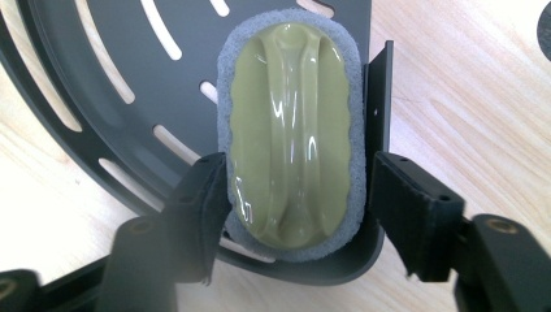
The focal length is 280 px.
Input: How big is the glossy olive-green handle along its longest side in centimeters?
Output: It's 10.6 cm long.
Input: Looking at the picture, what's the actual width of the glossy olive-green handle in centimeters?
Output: Maybe 5.5 cm.
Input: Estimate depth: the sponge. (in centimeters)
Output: About 14.4 cm.
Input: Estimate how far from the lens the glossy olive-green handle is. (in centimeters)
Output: Estimated at 12.9 cm.
